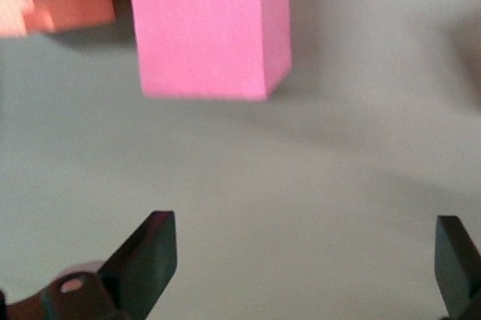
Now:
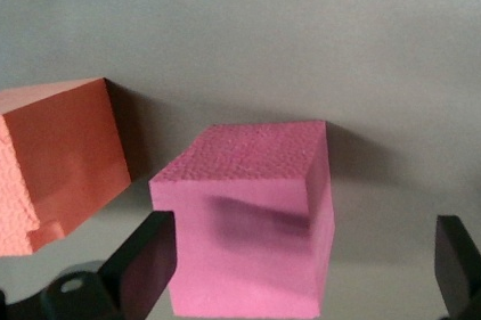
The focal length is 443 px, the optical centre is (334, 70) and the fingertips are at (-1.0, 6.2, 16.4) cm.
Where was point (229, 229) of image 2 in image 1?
[193, 12]
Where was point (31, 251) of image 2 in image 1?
[24, 30]
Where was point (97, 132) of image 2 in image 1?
out of view
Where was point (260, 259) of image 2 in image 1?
[218, 40]
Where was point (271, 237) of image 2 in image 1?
[229, 21]
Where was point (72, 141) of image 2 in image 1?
out of view
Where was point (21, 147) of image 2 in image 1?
out of view
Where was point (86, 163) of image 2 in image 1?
out of view
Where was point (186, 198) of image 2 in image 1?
out of view
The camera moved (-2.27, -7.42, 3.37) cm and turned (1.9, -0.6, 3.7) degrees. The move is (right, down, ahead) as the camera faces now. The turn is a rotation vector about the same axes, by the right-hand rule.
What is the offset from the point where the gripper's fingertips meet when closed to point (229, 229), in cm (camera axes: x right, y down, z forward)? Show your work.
Match in image 1: (193, 12)
Lens distortion: small
Without the rotation = (193, 12) rotated by (-1.9, 0.6, -3.7) degrees = (196, 36)
Parallax in y = 36 - 229 = -193 px
Pixels from centre = 36 - 70 = -34 px
Depth = (focal length * move down - pixels from centre * move ahead) / parallax = (443 * (-7.42) - (-34) * 3.37) / (-193) = (-3287.06 - (-114.58)) / (-193) = -3172.48 / (-193) = 16.4 cm
Right of the camera = (x - centre x) * depth / focal length = (229 - 334) * 16.4 / 443 = -3.9 cm
Down from the camera = (y - centre y) * depth / focal length = (229 - 70) * 16.4 / 443 = 5.9 cm
From the fingertips = (right, down, depth) - fingertips = (-3.9, 5.9, 16.4) - (-1.0, 6.2, 16.4) = (-2.9, -0.3, 0.0) cm
Is that point where the fingertips would close? maybe
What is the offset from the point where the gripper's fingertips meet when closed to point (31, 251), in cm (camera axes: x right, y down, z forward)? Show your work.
Match in image 1: (24, 30)
Lens distortion: small
Without the rotation = (24, 30) rotated by (-1.9, 0.6, -3.7) degrees = (30, 65)
Parallax in y = 65 - 251 = -186 px
Pixels from centre = 65 - 70 = -5 px
Depth = (focal length * move down - pixels from centre * move ahead) / parallax = (443 * (-7.42) - (-5) * 3.37) / (-186) = (-3287.06 - (-16.85)) / (-186) = -3270.21 / (-186) = 17.6 cm
Right of the camera ≈ -12.2 cm
Down from the camera ≈ 7.3 cm
From the fingertips = (right, down, depth) - fingertips = (-12.2, 7.3, 17.6) - (-1.0, 6.2, 16.4) = (-11.2, 1.1, 1.2) cm
Is that point where the fingertips would close? no
